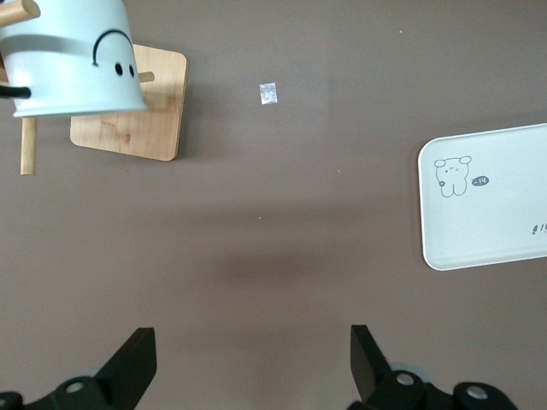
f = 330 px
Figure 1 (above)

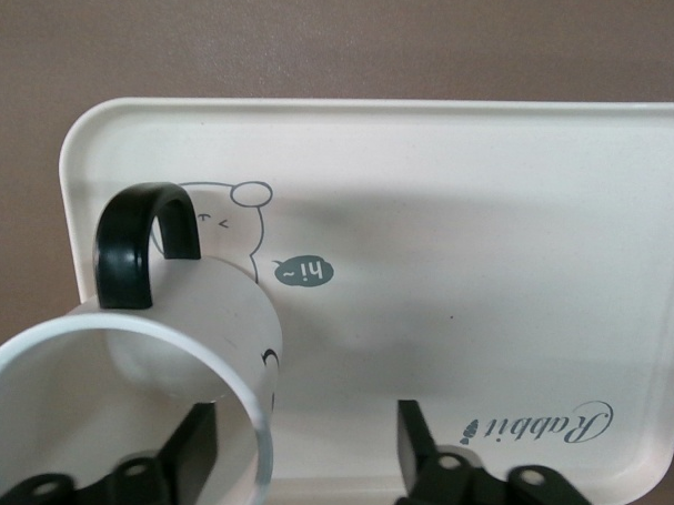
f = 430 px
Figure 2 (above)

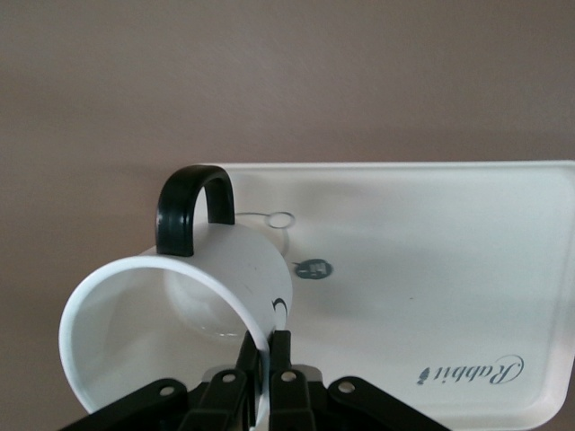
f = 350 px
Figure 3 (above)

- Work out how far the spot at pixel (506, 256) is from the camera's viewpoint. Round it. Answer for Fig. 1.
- About 22 inches from the camera.
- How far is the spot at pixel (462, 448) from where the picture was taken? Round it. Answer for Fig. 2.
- Somewhere near 9 inches.
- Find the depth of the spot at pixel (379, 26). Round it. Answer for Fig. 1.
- The camera is 19 inches from the spot at pixel (379, 26).
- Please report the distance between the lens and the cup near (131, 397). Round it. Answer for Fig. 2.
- 8 inches or so.
